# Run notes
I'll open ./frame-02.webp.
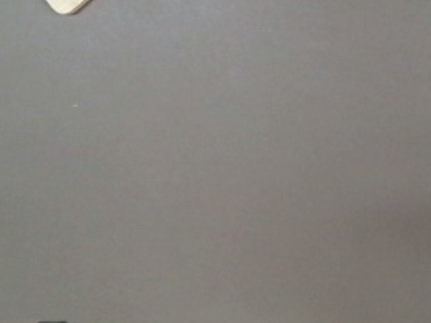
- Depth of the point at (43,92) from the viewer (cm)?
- Around 67.2 centimeters.
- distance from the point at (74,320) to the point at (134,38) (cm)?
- Around 30.5 centimeters.
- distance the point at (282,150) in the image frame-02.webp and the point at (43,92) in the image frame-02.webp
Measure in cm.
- Around 25.1 centimeters.
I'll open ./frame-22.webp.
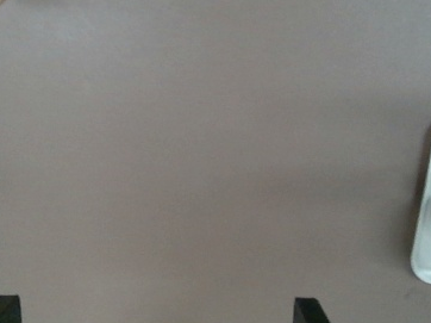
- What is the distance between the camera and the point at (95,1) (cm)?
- Around 54.0 centimeters.
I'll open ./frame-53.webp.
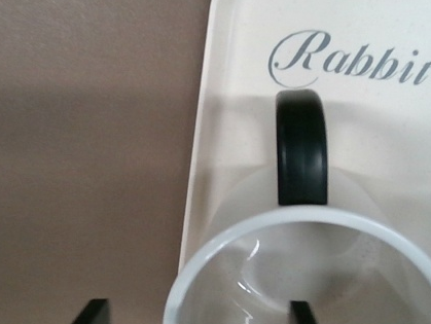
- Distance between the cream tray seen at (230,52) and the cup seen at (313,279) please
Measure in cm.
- Around 12.4 centimeters.
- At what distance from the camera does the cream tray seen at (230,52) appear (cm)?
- Around 19.0 centimeters.
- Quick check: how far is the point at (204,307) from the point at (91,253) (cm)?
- Around 9.0 centimeters.
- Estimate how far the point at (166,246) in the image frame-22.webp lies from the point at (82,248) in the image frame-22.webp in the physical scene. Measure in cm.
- Around 11.2 centimeters.
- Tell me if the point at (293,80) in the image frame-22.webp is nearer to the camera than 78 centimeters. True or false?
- True.
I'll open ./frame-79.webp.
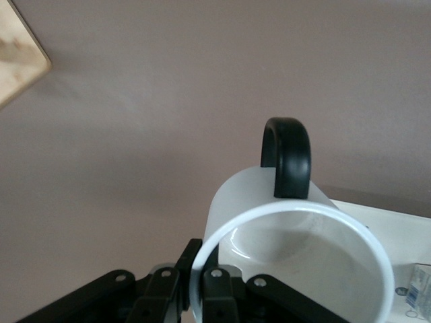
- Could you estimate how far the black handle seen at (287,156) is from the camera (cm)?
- Around 11.9 centimeters.
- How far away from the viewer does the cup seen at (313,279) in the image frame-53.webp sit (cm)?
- Around 20.8 centimeters.
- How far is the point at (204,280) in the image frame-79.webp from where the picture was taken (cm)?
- Around 11.4 centimeters.
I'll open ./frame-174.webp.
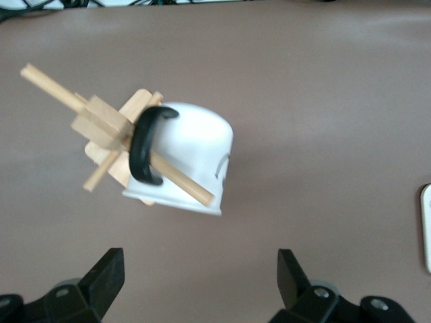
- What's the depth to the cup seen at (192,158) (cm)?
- Around 21.6 centimeters.
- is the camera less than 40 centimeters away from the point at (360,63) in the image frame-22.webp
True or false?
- False.
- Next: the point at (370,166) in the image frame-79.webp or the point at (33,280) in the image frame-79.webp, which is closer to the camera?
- The point at (370,166) in the image frame-79.webp.
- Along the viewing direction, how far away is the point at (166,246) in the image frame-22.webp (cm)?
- Around 61.0 centimeters.
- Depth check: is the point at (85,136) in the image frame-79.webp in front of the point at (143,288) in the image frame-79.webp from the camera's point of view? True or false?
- False.
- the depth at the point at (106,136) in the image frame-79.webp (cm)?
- Around 47.3 centimeters.
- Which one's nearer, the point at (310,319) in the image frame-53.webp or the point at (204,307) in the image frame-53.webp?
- The point at (310,319) in the image frame-53.webp.
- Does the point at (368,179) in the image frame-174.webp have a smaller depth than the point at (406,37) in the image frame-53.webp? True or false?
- False.
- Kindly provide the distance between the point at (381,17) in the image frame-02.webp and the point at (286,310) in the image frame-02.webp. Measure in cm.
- Around 31.4 centimeters.
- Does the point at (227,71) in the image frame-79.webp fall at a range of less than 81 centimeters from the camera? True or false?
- True.
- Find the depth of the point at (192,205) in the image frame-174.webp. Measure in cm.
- Around 21.5 centimeters.
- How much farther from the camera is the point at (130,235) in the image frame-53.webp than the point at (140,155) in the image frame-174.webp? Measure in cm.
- 4.1 centimeters.
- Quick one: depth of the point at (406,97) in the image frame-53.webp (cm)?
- Around 18.4 centimeters.
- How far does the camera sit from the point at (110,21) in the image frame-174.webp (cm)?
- Around 48.0 centimeters.
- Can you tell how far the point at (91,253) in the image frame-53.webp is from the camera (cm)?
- Around 22.9 centimeters.
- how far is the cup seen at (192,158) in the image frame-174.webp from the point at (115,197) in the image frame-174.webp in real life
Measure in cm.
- Around 32.9 centimeters.
